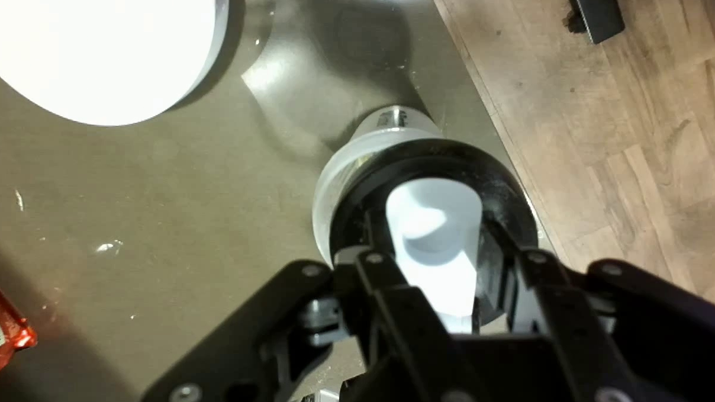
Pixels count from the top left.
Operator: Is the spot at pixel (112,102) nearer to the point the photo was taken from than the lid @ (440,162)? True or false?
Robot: false
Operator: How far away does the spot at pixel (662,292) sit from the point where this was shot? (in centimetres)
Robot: 11.0
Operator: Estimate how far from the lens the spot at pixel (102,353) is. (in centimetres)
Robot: 45.6
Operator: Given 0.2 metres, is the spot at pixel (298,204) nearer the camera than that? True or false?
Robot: false
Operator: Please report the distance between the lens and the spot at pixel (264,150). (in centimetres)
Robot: 35.3
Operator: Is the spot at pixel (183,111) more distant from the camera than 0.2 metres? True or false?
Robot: true
